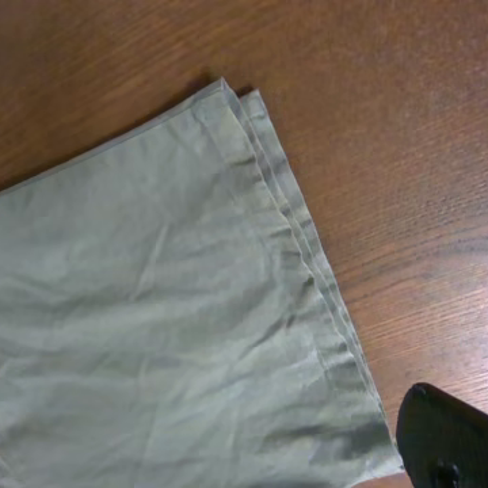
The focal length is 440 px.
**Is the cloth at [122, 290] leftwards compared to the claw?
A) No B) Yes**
B

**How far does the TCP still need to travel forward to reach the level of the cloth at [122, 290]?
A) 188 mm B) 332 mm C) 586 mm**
A

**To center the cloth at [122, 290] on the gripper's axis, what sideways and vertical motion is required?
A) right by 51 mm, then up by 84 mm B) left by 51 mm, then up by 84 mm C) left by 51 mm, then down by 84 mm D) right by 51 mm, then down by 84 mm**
C

